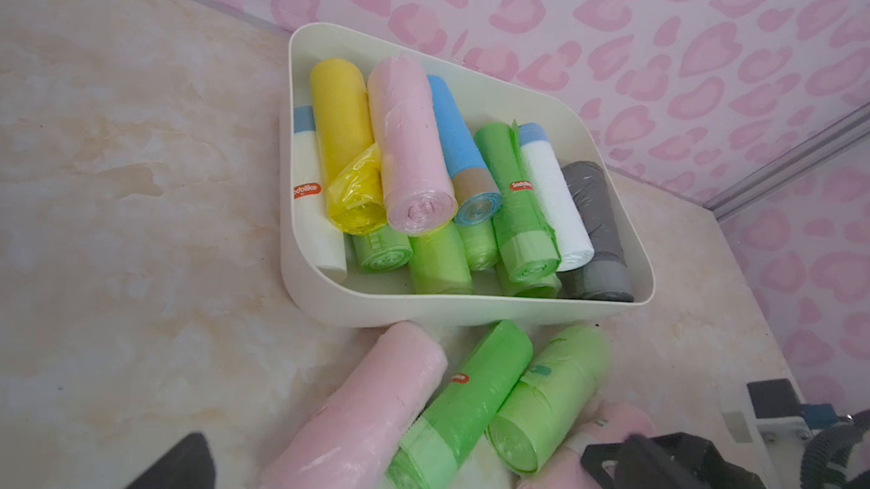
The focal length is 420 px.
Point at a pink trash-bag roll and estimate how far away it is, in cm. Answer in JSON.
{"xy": [317, 486], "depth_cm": 22.4}
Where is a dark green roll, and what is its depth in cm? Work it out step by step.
Pixel: (523, 233)
Edges: (492, 124), (536, 279)
Apparent size = sqrt((536 - 492)**2 + (279 - 124)**2) = 161 px
Real size ~ 14.7 cm
Distance from the camera = focal length * real size / apparent size = 420 * 14.7 / 161 = 38.3 cm
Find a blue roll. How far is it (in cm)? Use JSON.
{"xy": [474, 184], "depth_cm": 34.7}
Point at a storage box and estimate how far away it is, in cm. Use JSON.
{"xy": [371, 300], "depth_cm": 26.4}
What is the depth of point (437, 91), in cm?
40.5
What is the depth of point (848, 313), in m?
0.599
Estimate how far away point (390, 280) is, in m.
0.361
